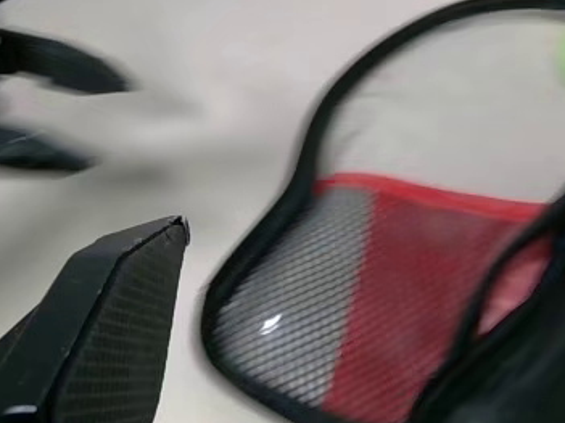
front-most of the spot at (486, 0), the spot at (404, 296): the spot at (404, 296)
the spot at (362, 95) depth beyond the spot at (300, 327): 81 mm
the spot at (480, 277)/the spot at (499, 163) farther from lens: the spot at (499, 163)
